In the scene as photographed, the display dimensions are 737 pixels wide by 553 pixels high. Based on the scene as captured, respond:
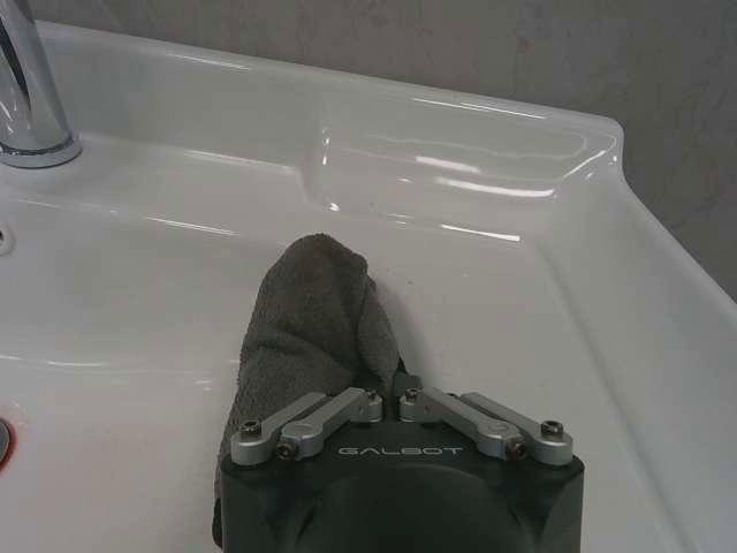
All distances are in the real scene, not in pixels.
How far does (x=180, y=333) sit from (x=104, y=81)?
7.36 inches

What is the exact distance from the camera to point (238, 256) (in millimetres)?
285

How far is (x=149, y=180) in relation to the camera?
304 mm

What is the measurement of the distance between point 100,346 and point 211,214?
0.114 meters

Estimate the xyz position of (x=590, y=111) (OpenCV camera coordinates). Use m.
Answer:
(0.177, -0.131, 0.346)

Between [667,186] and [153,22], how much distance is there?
42.7 cm

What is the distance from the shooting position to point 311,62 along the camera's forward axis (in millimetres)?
329

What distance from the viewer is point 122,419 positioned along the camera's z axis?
0.285m

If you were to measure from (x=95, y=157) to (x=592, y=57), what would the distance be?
361 mm

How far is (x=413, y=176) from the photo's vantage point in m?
0.328

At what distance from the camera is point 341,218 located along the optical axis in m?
0.312

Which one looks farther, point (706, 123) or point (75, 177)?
point (706, 123)

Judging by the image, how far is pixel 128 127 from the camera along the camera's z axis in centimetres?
32.8

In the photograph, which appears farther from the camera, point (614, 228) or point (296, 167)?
point (296, 167)

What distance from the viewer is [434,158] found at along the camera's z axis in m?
0.327

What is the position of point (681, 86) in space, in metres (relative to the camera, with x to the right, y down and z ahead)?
(0.238, -0.144, 0.333)

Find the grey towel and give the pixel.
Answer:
(313,316)
